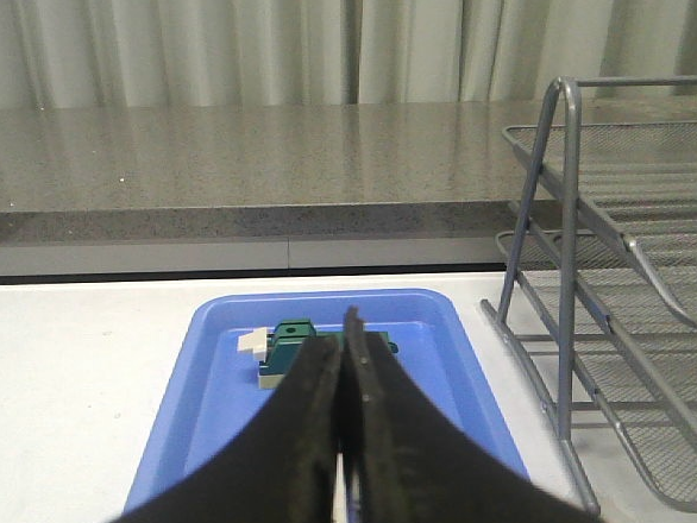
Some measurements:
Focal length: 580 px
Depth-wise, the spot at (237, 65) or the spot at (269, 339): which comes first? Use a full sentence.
In the comparison between the spot at (237, 65) and the spot at (269, 339), the closer to the camera is the spot at (269, 339).
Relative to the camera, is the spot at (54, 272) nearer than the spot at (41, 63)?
yes
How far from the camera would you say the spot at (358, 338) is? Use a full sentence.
Looking through the camera, the spot at (358, 338) is about 11.2 cm away.
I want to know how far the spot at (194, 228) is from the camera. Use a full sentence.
Seen from the camera, the spot at (194, 228) lies at a depth of 69.7 cm.
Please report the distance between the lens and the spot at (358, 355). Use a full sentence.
Looking through the camera, the spot at (358, 355) is about 10.4 cm away.
